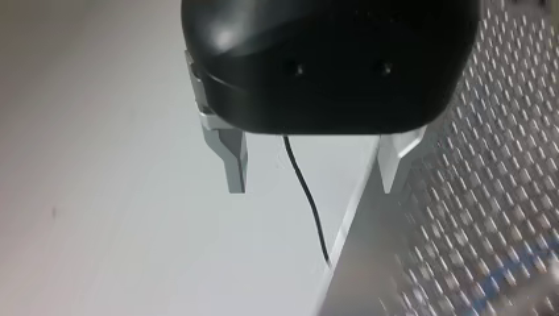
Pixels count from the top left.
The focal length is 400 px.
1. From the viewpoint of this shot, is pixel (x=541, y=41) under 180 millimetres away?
no
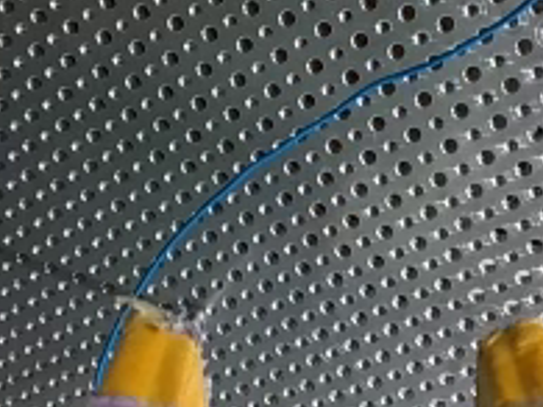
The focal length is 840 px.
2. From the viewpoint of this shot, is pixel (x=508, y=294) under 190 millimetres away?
no
